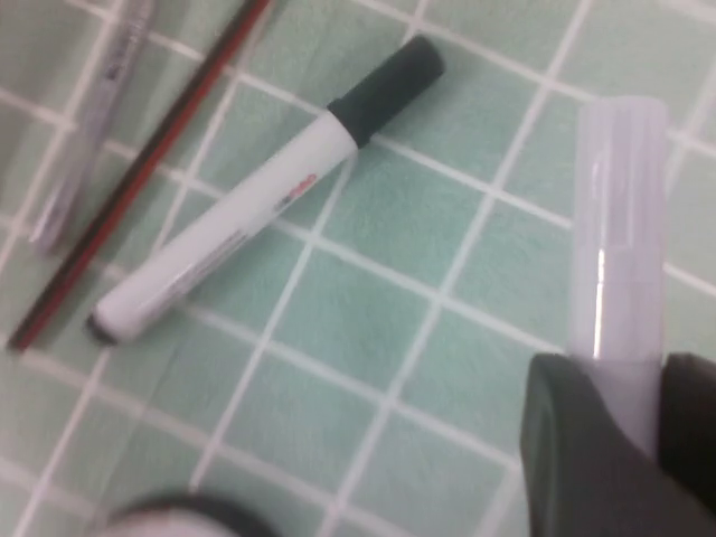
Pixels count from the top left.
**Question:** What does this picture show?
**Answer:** A dark gripper holds a pale tube above a green surface with white grid lines, where a white marker with a black cap and two thin stick-like objects are lying.

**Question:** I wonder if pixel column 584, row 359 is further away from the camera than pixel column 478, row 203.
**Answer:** No

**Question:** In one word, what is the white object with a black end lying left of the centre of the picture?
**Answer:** Marker

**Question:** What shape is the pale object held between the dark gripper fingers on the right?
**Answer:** It is a long, narrow cylinder.

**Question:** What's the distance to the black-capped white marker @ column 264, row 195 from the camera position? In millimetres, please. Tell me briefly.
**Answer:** From the lens, the black-capped white marker @ column 264, row 195 is about 223 millimeters away.

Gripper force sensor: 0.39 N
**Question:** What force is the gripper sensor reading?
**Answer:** 0.39 N

